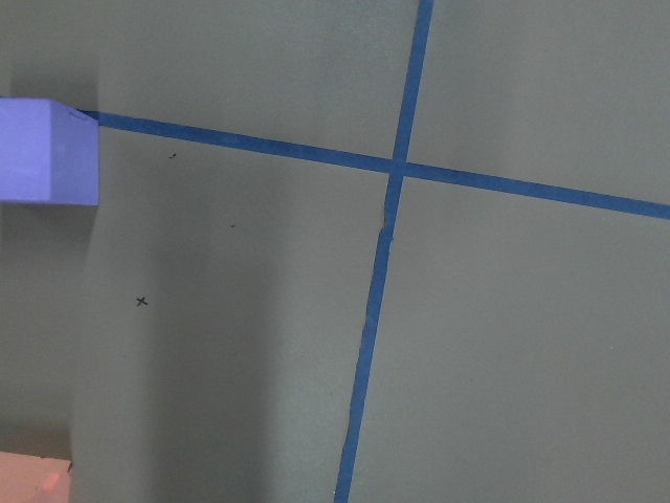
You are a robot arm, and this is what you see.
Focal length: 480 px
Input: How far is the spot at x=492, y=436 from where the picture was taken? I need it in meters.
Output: 0.352 meters
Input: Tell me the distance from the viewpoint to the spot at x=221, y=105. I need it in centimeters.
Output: 33.9 centimeters
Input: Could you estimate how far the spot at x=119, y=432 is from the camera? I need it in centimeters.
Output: 34.9 centimeters
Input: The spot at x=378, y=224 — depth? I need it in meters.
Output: 0.344 meters
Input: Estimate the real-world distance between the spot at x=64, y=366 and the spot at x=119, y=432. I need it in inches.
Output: 2.4 inches
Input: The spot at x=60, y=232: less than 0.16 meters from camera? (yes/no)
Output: no
